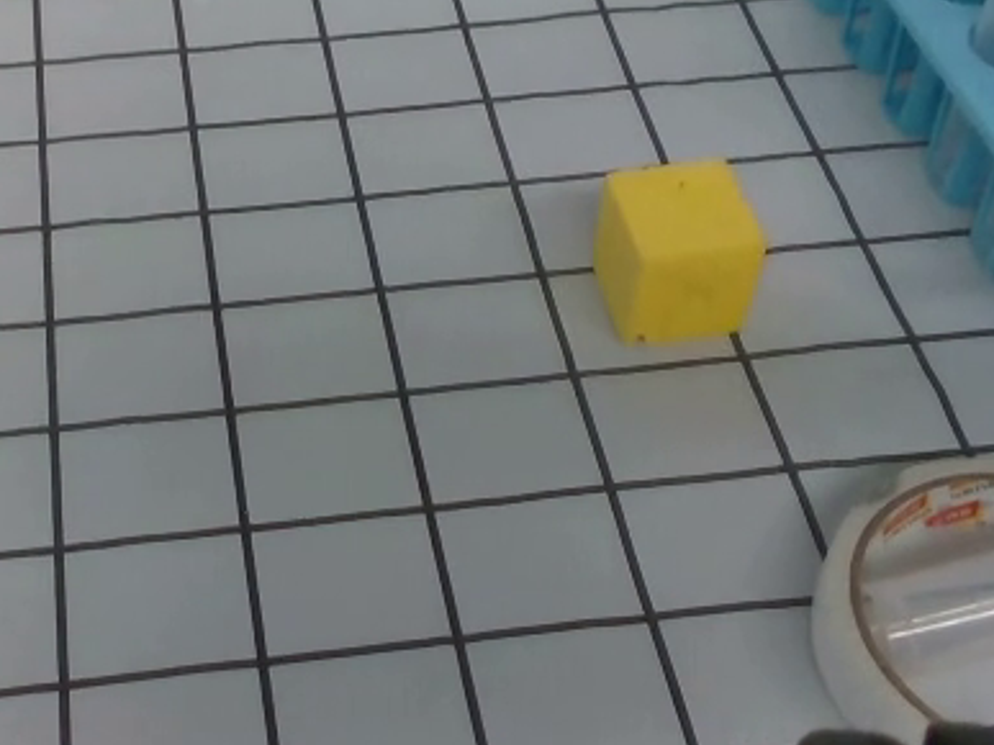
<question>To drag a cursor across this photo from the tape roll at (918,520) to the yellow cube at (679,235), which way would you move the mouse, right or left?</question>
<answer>left</answer>
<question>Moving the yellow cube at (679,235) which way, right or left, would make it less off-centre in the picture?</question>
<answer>left</answer>
